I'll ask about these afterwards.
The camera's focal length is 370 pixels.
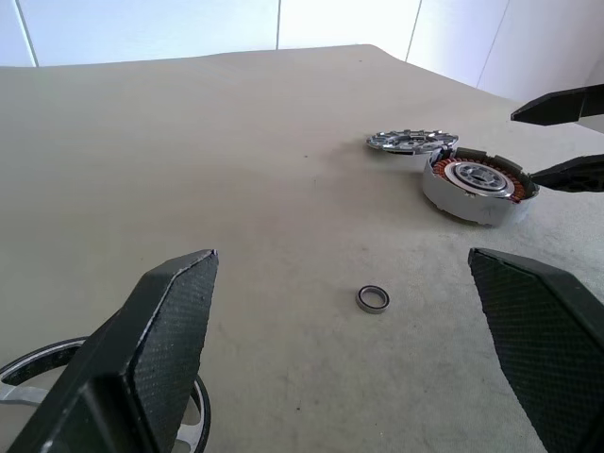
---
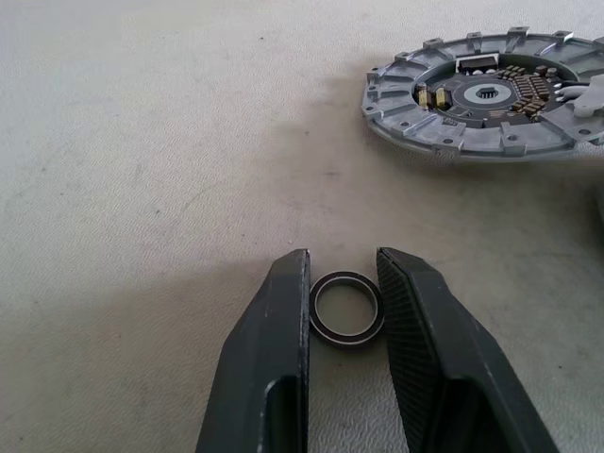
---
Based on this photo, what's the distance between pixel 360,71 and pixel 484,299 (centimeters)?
11.3
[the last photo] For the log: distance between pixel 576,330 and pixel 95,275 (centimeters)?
12.6
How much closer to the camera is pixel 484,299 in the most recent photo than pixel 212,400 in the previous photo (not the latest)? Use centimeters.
7.0
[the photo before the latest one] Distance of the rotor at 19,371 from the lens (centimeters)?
15.1
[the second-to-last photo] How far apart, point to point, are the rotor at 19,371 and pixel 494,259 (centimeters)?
18.1
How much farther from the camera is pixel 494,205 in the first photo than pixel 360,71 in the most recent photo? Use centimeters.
11.7
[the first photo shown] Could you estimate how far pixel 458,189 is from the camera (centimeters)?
28.6
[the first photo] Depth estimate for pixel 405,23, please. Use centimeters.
85.5
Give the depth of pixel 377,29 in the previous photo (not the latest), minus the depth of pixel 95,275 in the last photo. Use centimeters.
72.4
